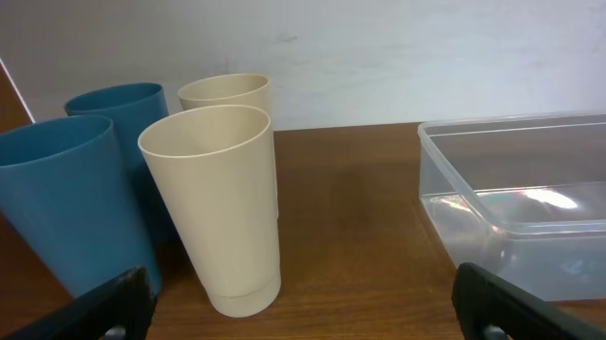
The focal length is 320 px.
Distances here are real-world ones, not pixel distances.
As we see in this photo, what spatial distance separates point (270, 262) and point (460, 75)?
0.517m

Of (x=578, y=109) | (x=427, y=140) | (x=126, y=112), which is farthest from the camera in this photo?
(x=578, y=109)

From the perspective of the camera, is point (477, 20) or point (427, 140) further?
point (477, 20)

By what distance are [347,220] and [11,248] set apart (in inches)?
16.09

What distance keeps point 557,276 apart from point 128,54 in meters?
0.678

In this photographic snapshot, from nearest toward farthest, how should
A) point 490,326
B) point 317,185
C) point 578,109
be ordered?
1. point 490,326
2. point 317,185
3. point 578,109

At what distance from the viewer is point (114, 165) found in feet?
0.779

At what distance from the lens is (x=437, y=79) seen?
584 mm

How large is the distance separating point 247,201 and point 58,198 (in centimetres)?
12.6

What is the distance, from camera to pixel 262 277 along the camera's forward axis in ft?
0.853

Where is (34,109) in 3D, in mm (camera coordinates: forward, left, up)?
(627, 535, 120)

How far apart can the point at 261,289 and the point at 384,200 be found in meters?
0.209

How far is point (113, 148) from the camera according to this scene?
0.237 metres

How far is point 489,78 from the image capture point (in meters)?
0.581

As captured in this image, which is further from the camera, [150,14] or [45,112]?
[45,112]

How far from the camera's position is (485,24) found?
0.534 metres

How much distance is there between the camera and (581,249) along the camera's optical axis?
22.3 cm

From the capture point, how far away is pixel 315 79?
0.589 metres

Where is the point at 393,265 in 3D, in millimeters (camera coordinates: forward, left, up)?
(314, -91, -96)

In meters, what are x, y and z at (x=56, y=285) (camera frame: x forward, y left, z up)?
(0.325, 0.255, -0.119)

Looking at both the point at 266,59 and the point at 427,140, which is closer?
the point at 427,140

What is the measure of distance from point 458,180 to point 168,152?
0.234 m

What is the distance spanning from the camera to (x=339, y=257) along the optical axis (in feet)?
1.082
